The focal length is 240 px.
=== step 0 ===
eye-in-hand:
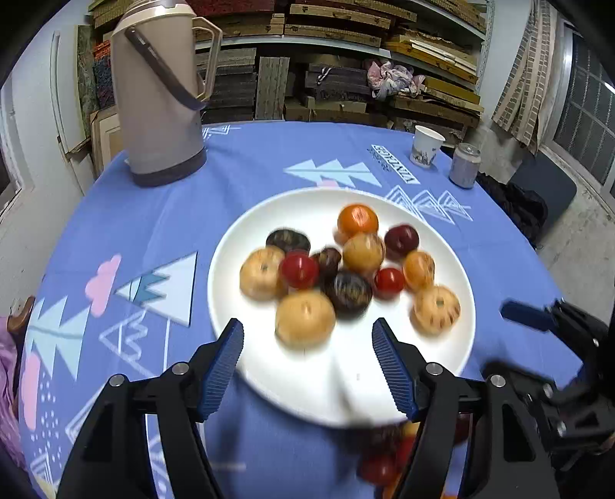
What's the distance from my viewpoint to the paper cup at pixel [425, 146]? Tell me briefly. Depth: 42.3 centimeters.
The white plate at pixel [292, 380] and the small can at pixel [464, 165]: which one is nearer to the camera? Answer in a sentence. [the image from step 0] That would be the white plate.
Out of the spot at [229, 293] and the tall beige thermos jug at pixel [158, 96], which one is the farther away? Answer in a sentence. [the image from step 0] That would be the tall beige thermos jug at pixel [158, 96].
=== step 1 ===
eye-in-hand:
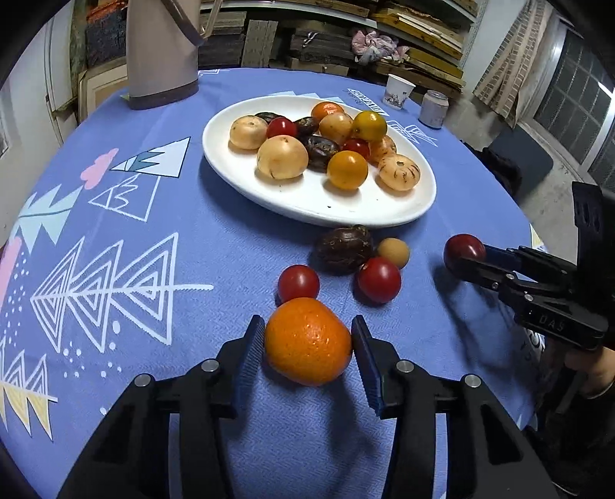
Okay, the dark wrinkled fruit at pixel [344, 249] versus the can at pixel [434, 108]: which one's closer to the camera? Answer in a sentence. The dark wrinkled fruit is closest.
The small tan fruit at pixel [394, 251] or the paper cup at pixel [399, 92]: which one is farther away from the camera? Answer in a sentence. I'd go with the paper cup.
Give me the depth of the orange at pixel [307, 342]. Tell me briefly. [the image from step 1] Somewhere near 9.8 centimeters.
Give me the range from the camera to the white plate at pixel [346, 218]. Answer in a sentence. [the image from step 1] The depth is 15.7 centimeters.
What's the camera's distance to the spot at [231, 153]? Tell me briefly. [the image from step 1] Depth: 21.5 centimeters.
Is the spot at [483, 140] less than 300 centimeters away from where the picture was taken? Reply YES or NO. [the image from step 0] YES.
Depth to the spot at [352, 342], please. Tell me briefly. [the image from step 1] Maybe 11.4 centimeters.
